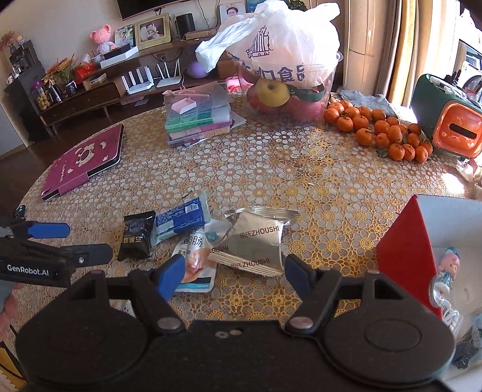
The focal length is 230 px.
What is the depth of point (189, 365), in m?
0.042
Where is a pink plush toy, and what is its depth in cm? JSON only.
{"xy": [101, 36], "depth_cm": 122.7}
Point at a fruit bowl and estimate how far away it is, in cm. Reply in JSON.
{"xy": [280, 93], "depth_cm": 37.2}
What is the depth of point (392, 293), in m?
0.068
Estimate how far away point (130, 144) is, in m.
0.477
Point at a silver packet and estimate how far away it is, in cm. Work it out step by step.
Position in the image: (250, 248)
Edge pixels: (244, 270), (260, 215)
Size in the image = √((260 - 244)² + (270 - 215)²) = 57 px
Physical size ≈ 6.5 cm
Depth = focal length · physical size / size in the image = 230 · 6.5 / 57 = 26.2 cm
